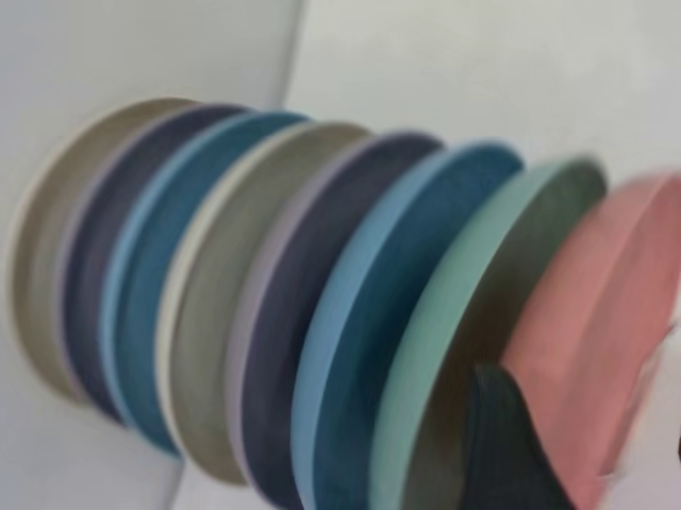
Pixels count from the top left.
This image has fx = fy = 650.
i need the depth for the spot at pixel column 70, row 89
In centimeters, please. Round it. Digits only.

35

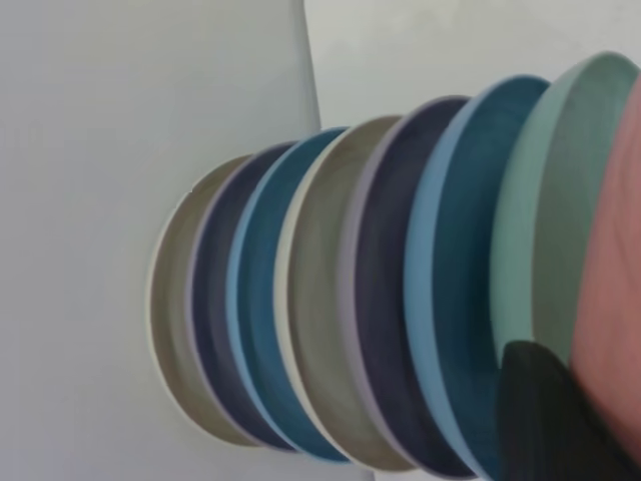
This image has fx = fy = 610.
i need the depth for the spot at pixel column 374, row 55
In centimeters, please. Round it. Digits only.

46

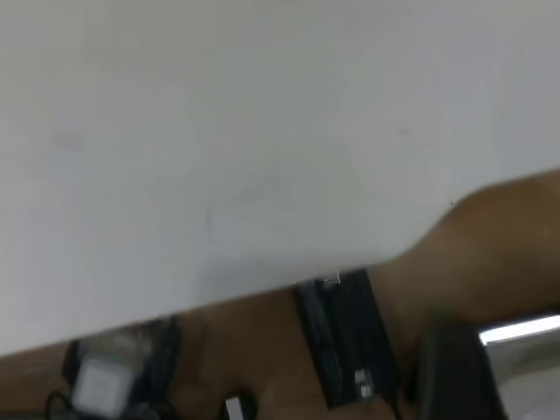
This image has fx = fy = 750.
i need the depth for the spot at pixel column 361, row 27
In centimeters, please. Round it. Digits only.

39

